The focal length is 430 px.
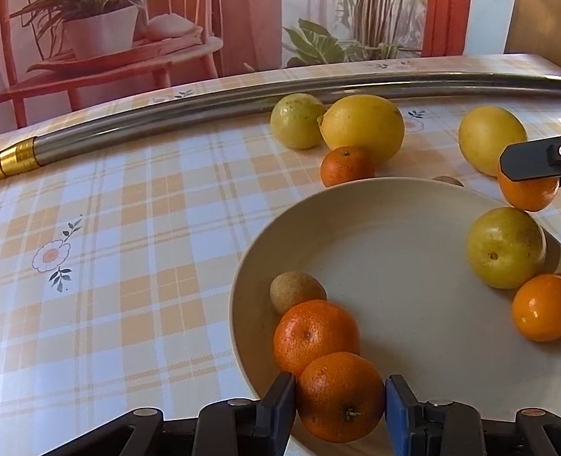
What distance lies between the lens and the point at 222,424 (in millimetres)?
90

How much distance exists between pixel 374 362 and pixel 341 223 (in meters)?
0.09

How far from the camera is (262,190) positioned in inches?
12.27

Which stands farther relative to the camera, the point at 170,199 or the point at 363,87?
the point at 363,87

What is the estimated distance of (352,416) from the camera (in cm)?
13.1

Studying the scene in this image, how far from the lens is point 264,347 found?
18.7 cm

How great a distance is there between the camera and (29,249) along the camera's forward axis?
0.28 m

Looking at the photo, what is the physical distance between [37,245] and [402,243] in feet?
0.85

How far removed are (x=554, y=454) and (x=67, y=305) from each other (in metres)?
0.26

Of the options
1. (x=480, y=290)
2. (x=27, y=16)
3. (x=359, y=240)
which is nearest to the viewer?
(x=480, y=290)

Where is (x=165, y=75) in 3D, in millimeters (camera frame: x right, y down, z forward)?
(-224, -292, 763)

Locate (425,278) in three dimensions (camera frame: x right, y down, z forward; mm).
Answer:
(82, 28, 233)

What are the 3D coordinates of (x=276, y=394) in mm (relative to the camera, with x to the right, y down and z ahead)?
(-2, 50, 123)

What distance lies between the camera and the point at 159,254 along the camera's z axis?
0.27 meters

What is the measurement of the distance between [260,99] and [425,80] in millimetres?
172

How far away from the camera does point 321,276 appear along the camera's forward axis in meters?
0.24

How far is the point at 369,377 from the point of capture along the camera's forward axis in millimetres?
137

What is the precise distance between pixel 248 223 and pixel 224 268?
0.04m

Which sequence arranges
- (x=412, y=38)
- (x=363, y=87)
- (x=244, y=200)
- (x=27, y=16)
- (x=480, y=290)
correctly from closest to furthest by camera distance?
(x=480, y=290)
(x=244, y=200)
(x=363, y=87)
(x=27, y=16)
(x=412, y=38)

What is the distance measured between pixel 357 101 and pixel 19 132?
1.357 ft

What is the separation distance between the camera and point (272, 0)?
28.06 inches

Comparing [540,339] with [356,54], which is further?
[356,54]

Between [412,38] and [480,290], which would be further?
[412,38]
